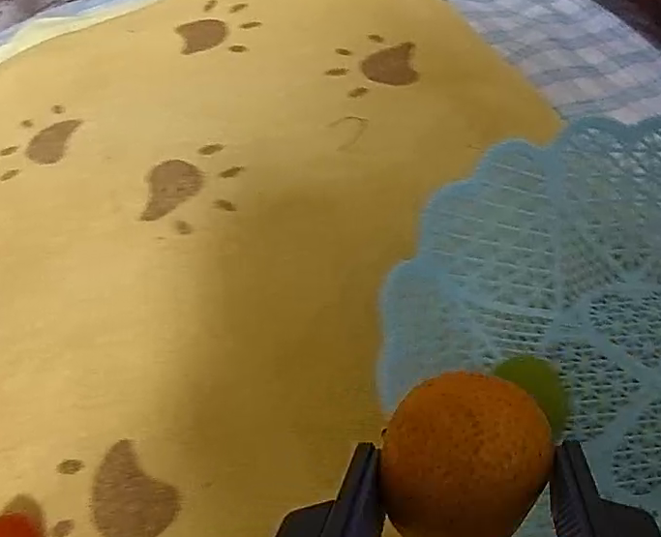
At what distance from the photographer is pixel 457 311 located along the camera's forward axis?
0.750 feet

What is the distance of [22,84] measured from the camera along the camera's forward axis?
391 millimetres

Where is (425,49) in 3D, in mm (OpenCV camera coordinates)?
(57, -143, 369)

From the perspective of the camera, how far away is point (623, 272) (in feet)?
0.81

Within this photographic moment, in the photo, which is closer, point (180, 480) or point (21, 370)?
point (180, 480)

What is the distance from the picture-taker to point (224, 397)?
0.24m

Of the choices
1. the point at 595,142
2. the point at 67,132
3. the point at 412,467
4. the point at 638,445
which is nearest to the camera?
the point at 412,467

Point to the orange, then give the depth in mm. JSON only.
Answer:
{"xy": [466, 465], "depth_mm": 101}

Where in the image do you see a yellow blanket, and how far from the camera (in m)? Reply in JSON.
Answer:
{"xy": [107, 269], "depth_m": 0.284}

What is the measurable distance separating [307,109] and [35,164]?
0.17 m

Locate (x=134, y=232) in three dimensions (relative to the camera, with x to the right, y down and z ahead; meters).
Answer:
(-0.102, -0.019, 0.296)

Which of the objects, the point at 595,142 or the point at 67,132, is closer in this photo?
the point at 595,142

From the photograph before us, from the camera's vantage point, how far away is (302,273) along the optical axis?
10.64 inches

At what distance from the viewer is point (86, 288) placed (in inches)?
10.93

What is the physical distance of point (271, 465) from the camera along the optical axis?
216mm

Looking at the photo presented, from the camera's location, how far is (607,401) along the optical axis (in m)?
0.21

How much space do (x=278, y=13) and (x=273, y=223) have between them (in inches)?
8.10

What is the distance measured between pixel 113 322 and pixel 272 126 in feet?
0.47

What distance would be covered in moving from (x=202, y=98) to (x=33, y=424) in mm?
218
